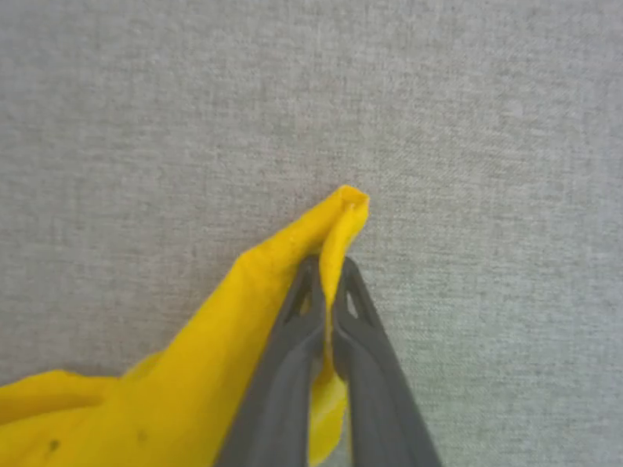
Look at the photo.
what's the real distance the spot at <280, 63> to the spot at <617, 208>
10.7 centimeters

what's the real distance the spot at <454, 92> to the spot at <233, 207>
7.0 centimeters

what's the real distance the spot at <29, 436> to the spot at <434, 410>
10.5 centimeters

